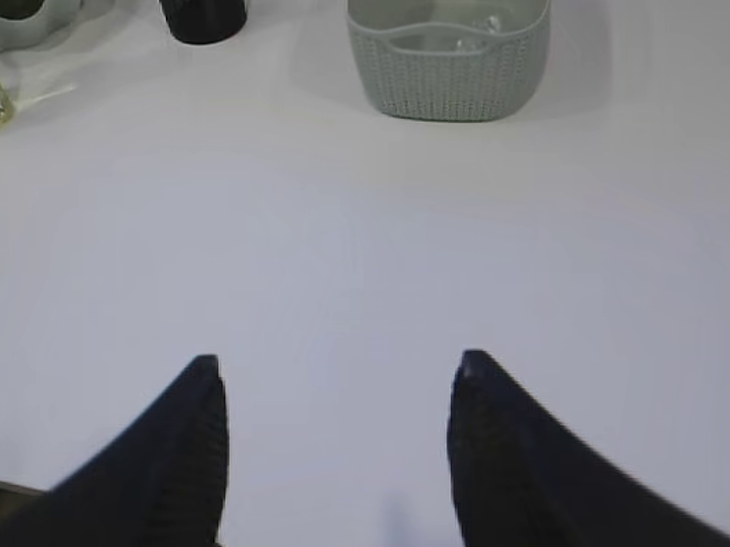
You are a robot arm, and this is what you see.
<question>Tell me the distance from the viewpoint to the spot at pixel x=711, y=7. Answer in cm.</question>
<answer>That's 61.4 centimetres.</answer>
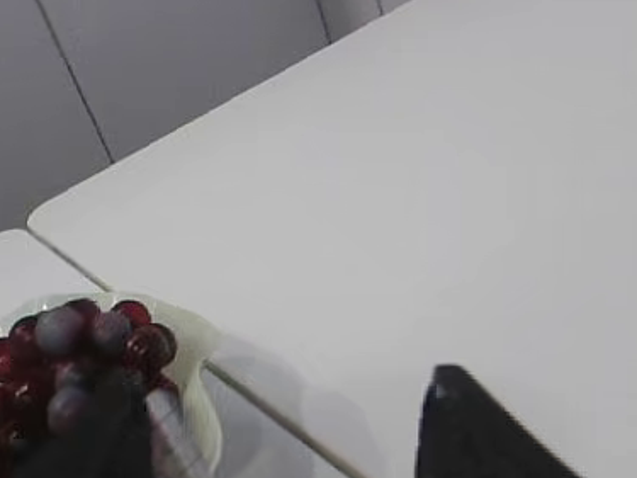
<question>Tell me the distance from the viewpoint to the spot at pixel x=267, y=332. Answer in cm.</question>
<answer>That's 44.4 centimetres.</answer>
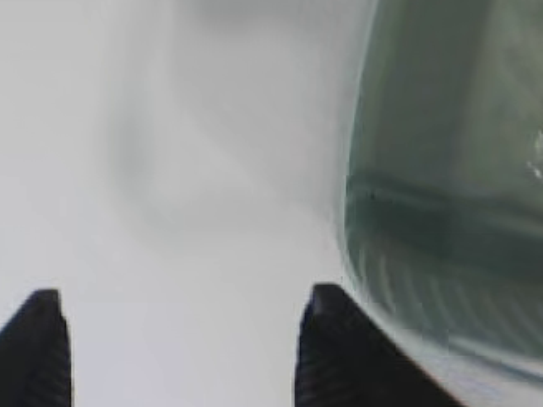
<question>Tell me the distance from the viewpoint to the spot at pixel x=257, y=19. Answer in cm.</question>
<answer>That's 32.7 centimetres.</answer>
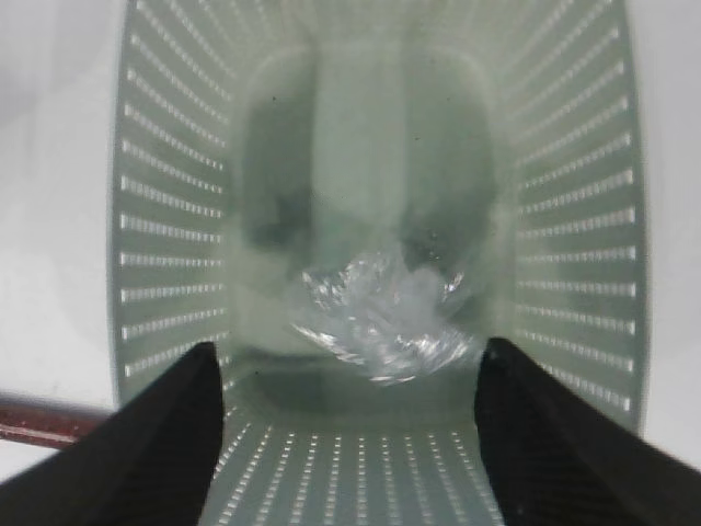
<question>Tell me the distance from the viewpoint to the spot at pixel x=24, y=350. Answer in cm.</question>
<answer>That's 24.5 centimetres.</answer>
